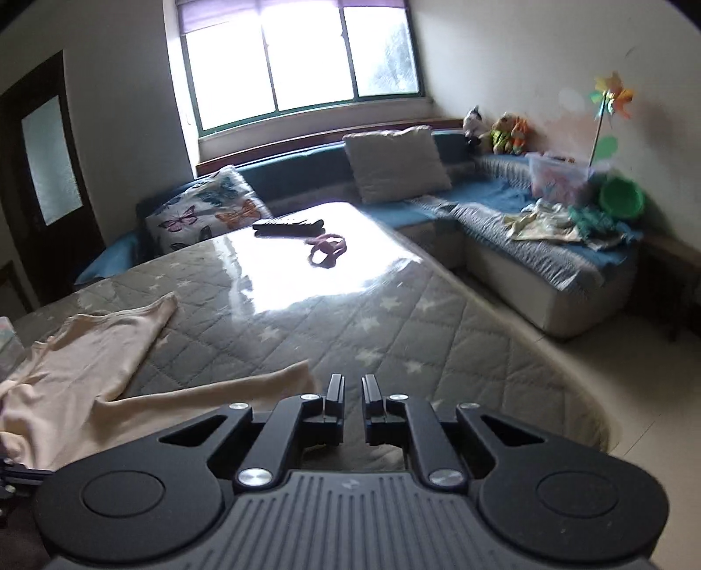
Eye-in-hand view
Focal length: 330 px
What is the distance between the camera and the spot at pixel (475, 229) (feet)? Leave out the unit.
4
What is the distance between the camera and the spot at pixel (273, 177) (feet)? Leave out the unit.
6
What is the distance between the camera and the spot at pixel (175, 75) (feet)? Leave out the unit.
5
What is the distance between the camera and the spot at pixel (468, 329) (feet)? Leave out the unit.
1
